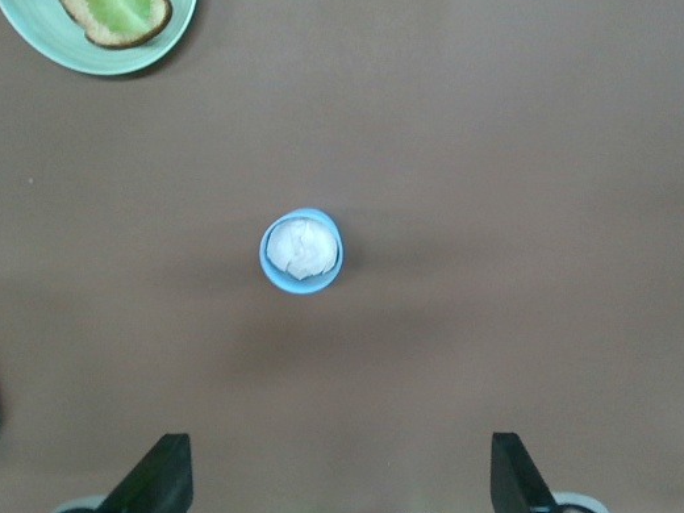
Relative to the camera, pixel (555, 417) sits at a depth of 64 centimetres.
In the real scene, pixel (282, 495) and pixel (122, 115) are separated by 50 centimetres, point to point.
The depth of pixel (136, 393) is 64 centimetres.
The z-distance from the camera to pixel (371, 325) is 61 centimetres.
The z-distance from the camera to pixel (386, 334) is 62 centimetres.
